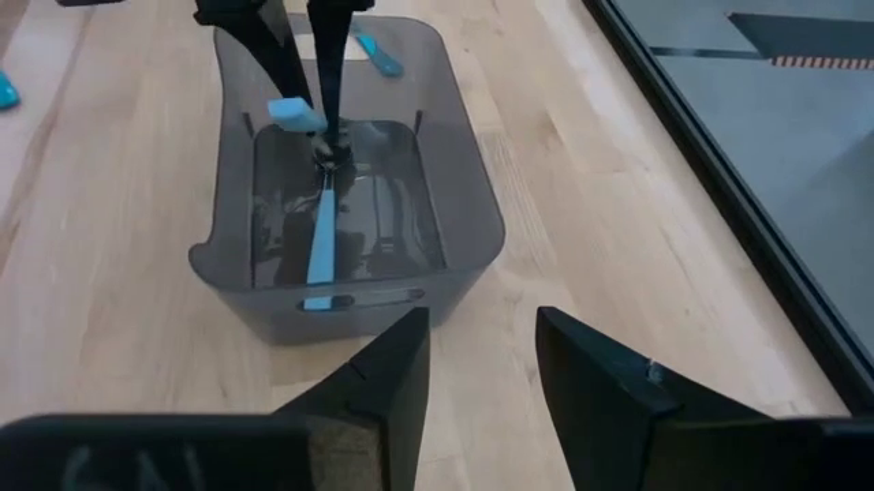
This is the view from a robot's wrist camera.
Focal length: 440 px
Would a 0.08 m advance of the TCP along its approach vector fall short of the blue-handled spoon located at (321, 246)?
Yes
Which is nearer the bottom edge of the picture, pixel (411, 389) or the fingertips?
Pixel (411, 389)
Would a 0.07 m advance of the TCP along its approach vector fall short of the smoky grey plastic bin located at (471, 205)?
Yes
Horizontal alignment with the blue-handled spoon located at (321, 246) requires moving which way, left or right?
left
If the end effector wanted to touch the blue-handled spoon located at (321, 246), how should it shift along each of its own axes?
0.083 m to the left / 0.038 m down / 0.156 m forward
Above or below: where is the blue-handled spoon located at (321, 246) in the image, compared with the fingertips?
Above
